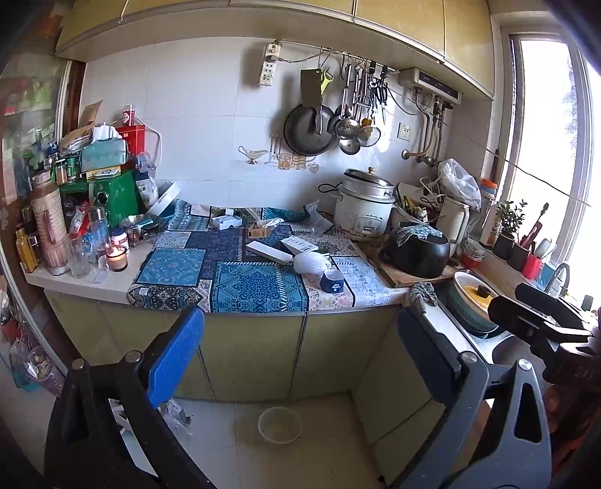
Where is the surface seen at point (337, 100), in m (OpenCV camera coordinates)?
(0.155, -0.617, 0.868)

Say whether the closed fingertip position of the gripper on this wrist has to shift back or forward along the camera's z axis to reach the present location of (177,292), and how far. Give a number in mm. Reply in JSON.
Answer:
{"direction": "forward", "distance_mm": 402}

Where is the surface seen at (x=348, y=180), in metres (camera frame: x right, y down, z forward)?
(0.189, -0.252, 0.908)

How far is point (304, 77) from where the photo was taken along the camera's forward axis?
758 millimetres

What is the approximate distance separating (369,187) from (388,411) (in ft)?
2.918

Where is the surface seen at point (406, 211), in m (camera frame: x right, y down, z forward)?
(0.473, -0.141, 0.959)

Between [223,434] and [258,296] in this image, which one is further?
[223,434]

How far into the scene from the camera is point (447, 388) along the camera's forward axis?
6.0 centimetres

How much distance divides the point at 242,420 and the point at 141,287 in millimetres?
799

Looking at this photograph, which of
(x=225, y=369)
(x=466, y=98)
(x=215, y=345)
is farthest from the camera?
(x=466, y=98)

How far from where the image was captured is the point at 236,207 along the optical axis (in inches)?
40.32

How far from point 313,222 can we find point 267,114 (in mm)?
515

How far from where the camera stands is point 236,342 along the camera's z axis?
661 mm

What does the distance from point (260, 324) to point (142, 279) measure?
37.1 centimetres

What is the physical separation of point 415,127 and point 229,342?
1.277m

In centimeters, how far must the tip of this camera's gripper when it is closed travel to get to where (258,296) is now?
47.3

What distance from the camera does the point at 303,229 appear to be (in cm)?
101.1

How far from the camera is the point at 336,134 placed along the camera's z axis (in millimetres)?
904

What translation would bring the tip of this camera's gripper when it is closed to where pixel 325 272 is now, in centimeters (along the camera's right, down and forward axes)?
(6.8, 5.0, 52.2)

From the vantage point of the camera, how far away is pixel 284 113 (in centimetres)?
87.4

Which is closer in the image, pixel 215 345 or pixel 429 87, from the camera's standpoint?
pixel 215 345

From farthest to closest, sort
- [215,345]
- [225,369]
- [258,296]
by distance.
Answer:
1. [225,369]
2. [215,345]
3. [258,296]

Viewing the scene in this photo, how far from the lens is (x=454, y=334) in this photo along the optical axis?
0.505 metres

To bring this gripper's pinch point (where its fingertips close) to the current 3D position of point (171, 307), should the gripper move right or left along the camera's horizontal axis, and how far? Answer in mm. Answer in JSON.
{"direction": "left", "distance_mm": 343}

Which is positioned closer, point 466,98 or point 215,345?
point 215,345

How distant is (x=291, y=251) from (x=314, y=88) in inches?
25.48

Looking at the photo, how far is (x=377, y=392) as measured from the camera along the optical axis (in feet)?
2.558
